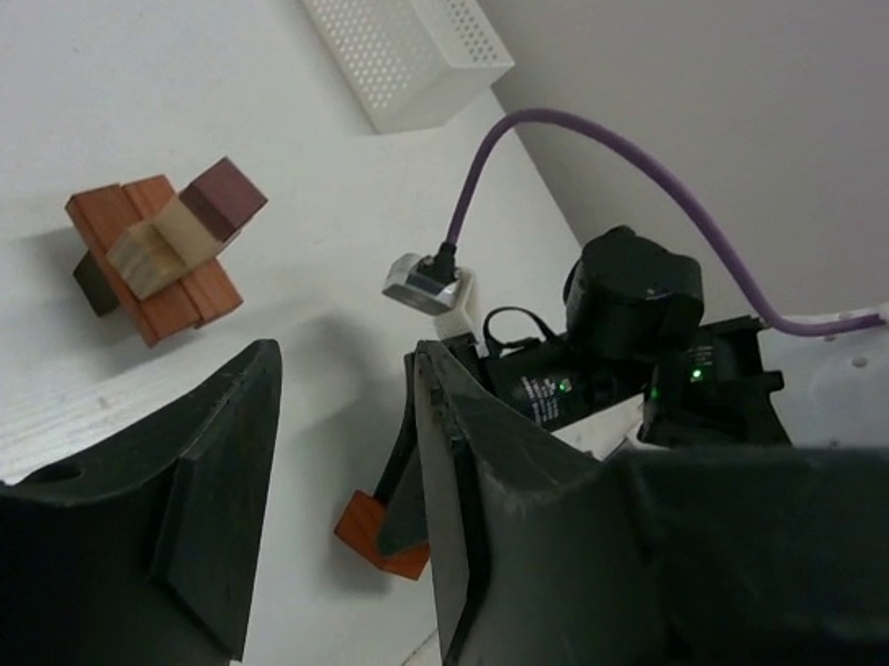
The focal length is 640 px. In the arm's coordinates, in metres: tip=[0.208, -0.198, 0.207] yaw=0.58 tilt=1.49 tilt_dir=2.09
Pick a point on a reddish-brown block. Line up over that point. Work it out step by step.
Reddish-brown block: pixel (221, 195)
Where the gripper would land: (72, 521)
Offset right in the image ≈ 0.003 m
Offset up in the image ≈ 0.122 m
Image right, in the arm's axes = (cos(yaw), sin(yaw)) = (cos(0.58), sin(0.58)) = (0.836, 0.548)
Image up, in the arm's axes = (-sin(yaw), cos(yaw)) = (-0.548, 0.836)
Move = offset right × image right + offset up × image up = 0.003 × (0.836, 0.548) + 0.122 × (-0.548, 0.836) = (-0.064, 0.104) m
Goal = tip + move = (0.208, -0.198) + (-0.064, 0.104) = (0.144, -0.094) m
Length of the move = √((-0.064)² + 0.104²) = 0.122 m
Lined up before moving (within 0.02 m)? 0.122 ≥ 0.02, so no
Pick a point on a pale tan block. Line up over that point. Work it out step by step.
Pale tan block: pixel (144, 261)
Where the gripper would land: (72, 521)
Offset right in the image ≈ -0.011 m (measured in the arm's xy plane; from this camera angle, the point appears right of the landing spot)
Offset up in the image ≈ 0.107 m
Image right, in the arm's axes = (cos(yaw), sin(yaw)) = (cos(0.58), sin(0.58)) = (0.836, 0.548)
Image up, in the arm's axes = (-sin(yaw), cos(yaw)) = (-0.548, 0.836)
Move = offset right × image right + offset up × image up = -0.011 × (0.836, 0.548) + 0.107 × (-0.548, 0.836) = (-0.068, 0.083) m
Goal = tip + move = (0.208, -0.198) + (-0.068, 0.083) = (0.140, -0.115) m
Length of the move = √((-0.068)² + 0.083²) = 0.107 m
Lined up before moving (within 0.02 m)? 0.107 ≥ 0.02, so no
